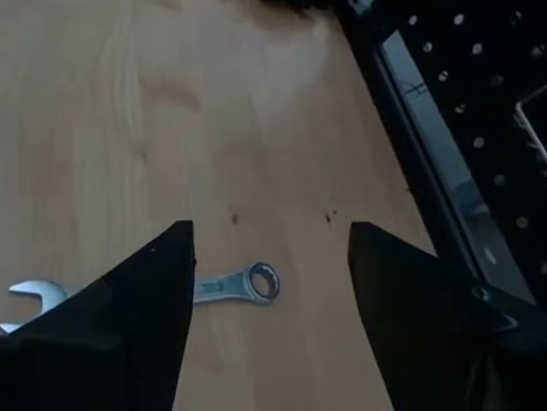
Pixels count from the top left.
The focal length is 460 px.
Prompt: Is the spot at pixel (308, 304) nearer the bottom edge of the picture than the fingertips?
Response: yes

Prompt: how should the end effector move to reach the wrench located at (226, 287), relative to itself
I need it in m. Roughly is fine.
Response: 0.01 left, then 0.10 down, then 0.12 forward

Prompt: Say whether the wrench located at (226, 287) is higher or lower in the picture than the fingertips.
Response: lower

